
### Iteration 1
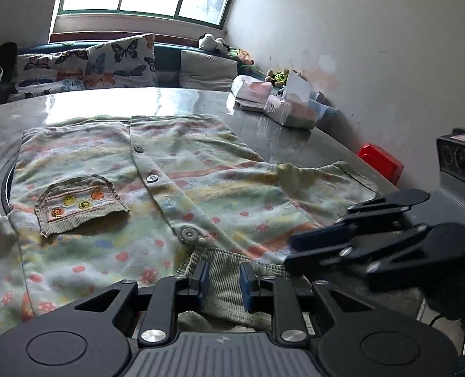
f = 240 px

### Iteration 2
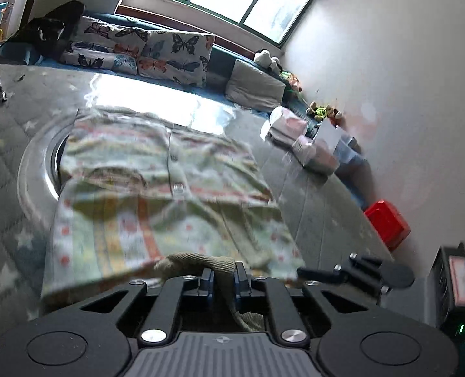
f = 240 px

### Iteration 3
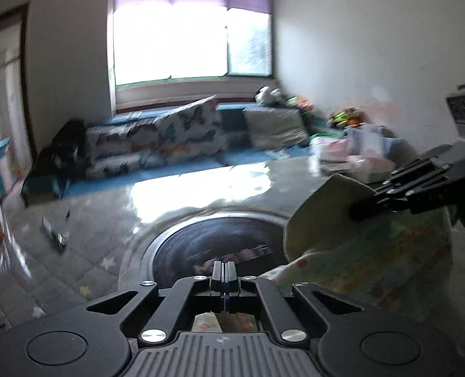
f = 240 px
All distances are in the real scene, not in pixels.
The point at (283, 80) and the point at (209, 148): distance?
173.5 centimeters
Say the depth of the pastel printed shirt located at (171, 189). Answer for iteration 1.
23.0 centimeters
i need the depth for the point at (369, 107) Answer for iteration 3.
188.2 centimeters
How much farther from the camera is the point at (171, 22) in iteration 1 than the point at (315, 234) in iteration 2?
185.0 centimeters
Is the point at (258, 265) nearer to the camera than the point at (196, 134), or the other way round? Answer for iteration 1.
The point at (258, 265)
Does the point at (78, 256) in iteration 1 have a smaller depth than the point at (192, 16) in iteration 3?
Yes
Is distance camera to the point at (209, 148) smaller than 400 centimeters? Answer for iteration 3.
Yes
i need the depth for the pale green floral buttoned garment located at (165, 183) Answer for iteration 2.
31.2 centimeters
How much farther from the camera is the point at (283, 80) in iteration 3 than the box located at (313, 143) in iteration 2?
232.5 centimeters
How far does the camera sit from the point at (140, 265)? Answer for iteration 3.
30.4 centimeters
